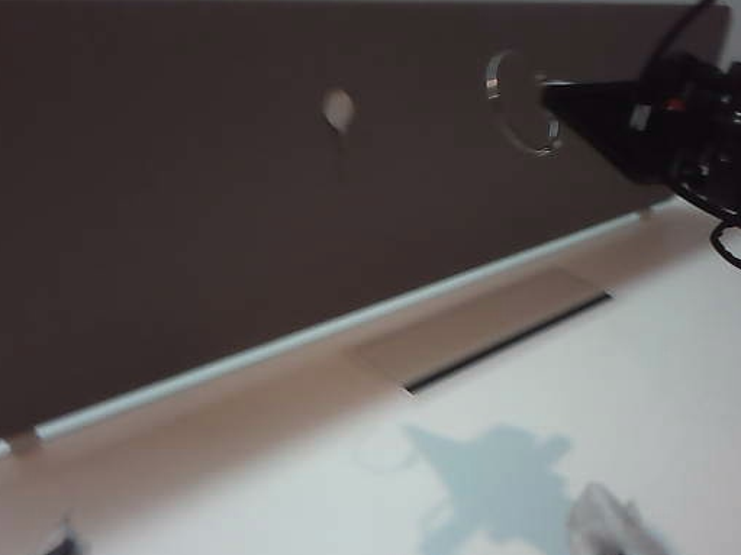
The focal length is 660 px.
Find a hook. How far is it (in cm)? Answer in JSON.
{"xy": [338, 109], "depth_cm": 61.1}
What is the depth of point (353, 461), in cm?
57.2
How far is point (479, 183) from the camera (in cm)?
79.4
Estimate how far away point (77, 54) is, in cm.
44.5
